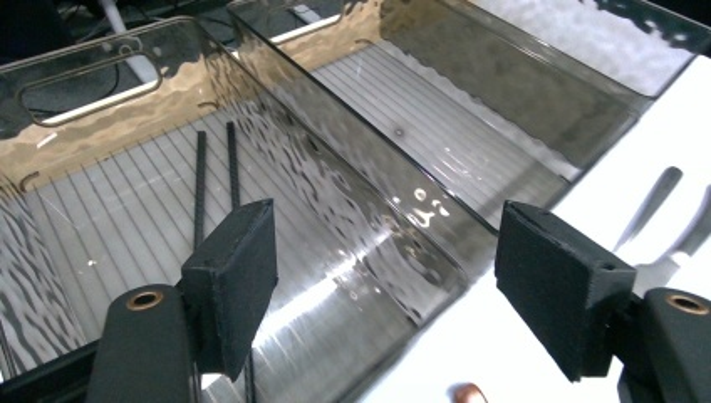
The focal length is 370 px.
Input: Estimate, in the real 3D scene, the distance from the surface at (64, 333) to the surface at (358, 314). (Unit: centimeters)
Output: 15.0 cm
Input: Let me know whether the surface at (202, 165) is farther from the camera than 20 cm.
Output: yep
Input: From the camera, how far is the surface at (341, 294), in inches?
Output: 8.8 in
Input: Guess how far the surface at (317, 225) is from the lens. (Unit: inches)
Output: 9.9 in
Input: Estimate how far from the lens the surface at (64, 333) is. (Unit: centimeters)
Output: 17.7 cm
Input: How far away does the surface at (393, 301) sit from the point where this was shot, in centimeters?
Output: 22.5 cm
